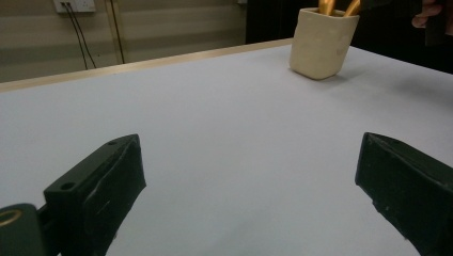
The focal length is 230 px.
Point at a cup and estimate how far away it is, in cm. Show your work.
Position in the image: (325, 32)
Opposite edges: (314, 78), (328, 16)
Apparent size = √((328 - 314)² + (78 - 16)²) = 64 px
Real size ≈ 10.1 cm
Distance from the camera = focal length × real size / apparent size = 230 × 10.1 / 64 = 36.3 cm
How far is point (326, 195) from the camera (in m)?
0.211
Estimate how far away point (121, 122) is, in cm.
28.3
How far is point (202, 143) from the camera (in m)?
0.260
